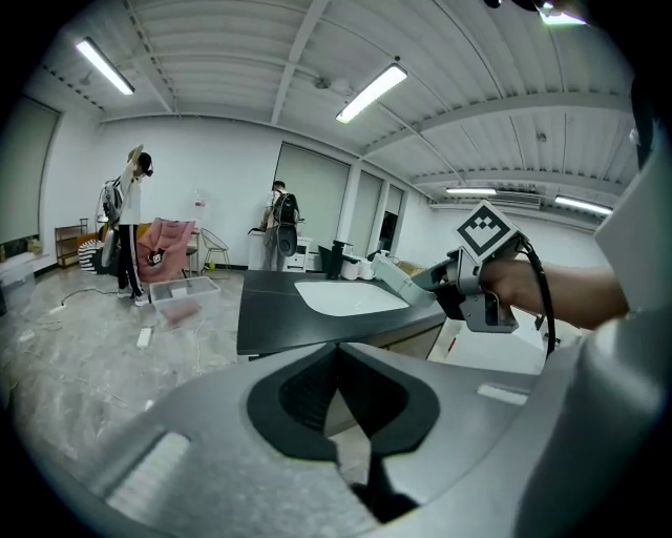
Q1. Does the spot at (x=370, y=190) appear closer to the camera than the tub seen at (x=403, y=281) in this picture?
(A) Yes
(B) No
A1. B

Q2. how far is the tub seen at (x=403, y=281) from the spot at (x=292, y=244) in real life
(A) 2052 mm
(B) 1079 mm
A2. A

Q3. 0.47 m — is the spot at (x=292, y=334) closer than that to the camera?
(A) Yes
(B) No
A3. A

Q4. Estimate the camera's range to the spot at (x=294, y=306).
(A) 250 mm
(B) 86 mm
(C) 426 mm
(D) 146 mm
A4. C

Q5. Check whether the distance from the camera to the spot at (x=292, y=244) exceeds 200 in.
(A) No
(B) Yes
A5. A

